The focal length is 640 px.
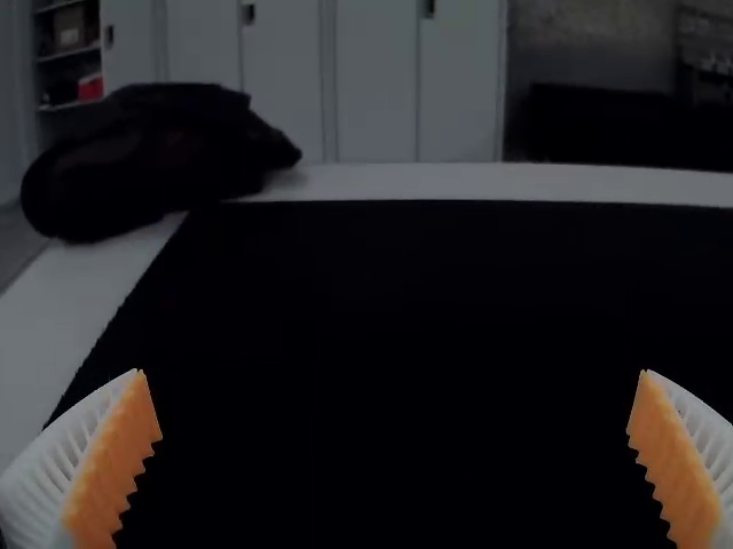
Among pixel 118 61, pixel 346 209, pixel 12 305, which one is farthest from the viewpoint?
pixel 118 61

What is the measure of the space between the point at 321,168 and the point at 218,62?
2.403m

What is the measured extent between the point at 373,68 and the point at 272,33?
53.8 centimetres

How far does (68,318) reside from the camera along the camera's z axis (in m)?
0.577

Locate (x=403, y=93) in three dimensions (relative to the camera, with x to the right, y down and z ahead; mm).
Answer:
(19, -942, 2970)

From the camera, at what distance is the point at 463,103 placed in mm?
3025

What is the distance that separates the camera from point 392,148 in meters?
3.115

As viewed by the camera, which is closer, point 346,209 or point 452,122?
point 346,209

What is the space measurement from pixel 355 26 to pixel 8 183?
2.172 meters

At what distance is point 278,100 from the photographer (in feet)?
9.777

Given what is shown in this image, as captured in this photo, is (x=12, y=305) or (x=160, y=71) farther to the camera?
(x=160, y=71)

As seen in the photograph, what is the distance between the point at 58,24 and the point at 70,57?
0.254 m

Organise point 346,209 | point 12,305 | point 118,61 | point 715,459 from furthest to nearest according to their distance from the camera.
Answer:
point 118,61 > point 346,209 > point 12,305 > point 715,459

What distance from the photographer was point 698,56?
3.439 meters

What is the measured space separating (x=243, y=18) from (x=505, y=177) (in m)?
2.546

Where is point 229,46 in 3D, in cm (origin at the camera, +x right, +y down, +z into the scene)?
(-91.1, -128.4, 305.1)

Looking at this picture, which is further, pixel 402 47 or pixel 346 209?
pixel 402 47

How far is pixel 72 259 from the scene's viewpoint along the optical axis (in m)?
0.722

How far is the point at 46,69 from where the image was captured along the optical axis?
309.5 centimetres

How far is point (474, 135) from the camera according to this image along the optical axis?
10.201ft

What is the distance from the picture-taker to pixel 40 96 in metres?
3.102

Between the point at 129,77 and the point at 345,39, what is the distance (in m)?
1.166

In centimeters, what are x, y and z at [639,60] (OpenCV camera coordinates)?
(154.1, -145.2, 354.5)
